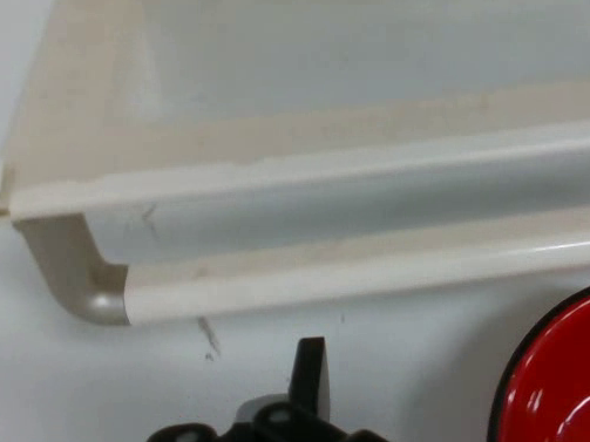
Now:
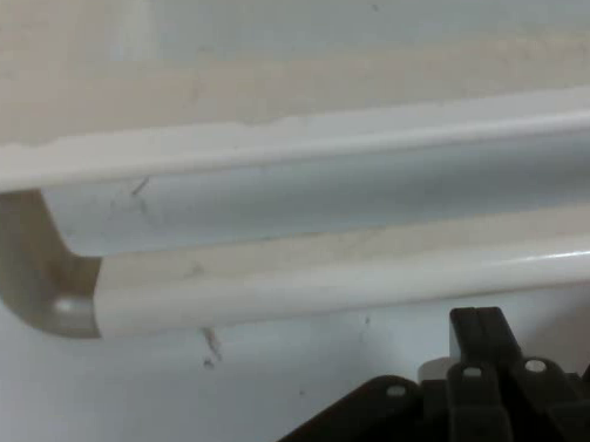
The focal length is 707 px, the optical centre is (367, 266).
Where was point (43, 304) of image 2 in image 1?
[86, 299]
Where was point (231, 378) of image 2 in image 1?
[228, 369]
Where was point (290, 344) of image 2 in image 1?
[277, 340]
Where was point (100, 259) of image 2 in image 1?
[127, 266]
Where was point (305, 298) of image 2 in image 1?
[284, 292]
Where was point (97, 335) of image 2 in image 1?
[128, 323]
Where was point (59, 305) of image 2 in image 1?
[98, 300]
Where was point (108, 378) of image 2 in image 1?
[123, 371]
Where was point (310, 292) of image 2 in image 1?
[287, 287]
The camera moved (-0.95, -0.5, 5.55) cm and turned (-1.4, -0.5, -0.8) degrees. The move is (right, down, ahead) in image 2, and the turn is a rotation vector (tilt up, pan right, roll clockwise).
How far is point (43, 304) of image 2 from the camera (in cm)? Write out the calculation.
Same point in image 1: (86, 299)
Lens distortion: small
With the camera's turn undone = (86, 299) rotated by (1.4, 0.5, 0.8) degrees = (93, 278)
Disparity in x = 93 - 43 = 50 px
Pixels from centre = 93 - 367 = -274 px
Depth = (focal length * move right - pixels from centre * move ahead) / disparity = (707 * (-0.95) - (-274) * 5.55) / 50 = (-671.65 - (-1520.7)) / 50 = 849.05 / 50 = 17.0 cm
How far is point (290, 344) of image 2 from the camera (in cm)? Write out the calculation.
Same point in image 1: (277, 340)
Lens distortion: small
With the camera's turn undone = (277, 340) rotated by (1.4, 0.5, 0.8) degrees = (283, 321)
Disparity in y = 321 - 344 = -23 px
Pixels from centre = 321 - 266 = 55 px
Depth = (focal length * move down - pixels from centre * move ahead) / disparity = (707 * (-0.5) - 55 * 5.55) / (-23) = (-353.5 - 305.25) / (-23) = -658.75 / (-23) = 28.6 cm
